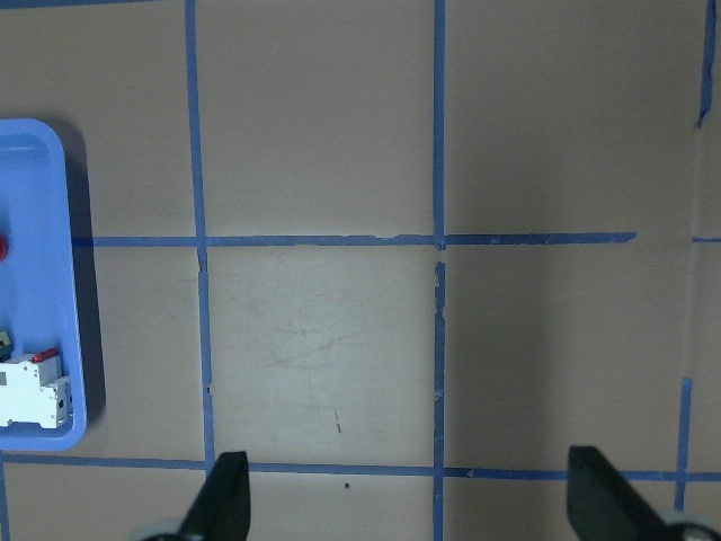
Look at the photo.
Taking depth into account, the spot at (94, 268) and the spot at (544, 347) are 18.4 in apart.
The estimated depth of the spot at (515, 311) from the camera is 20.3 in.
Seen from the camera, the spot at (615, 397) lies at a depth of 20.3 in.
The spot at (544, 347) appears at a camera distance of 20.3 in.
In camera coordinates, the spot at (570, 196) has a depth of 19.6 in.
